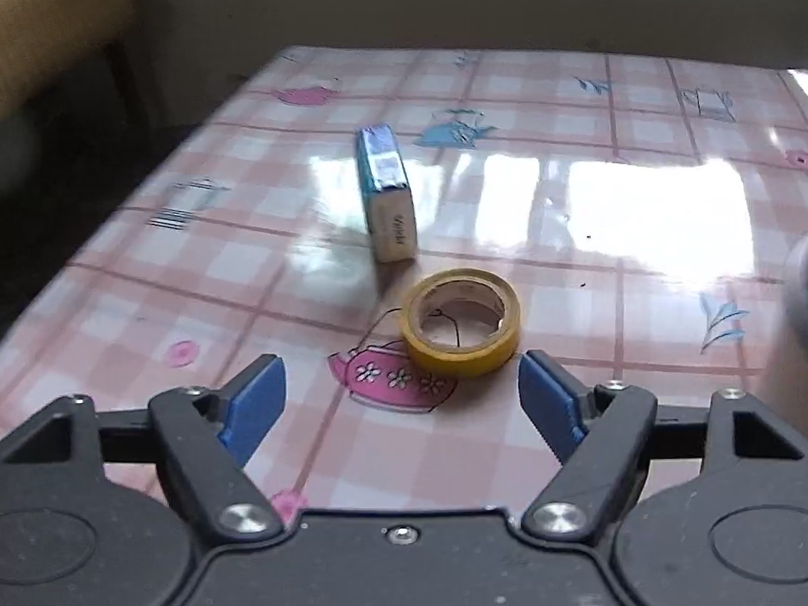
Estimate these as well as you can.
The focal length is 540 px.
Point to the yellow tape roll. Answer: (x=461, y=319)
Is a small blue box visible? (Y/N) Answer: Y
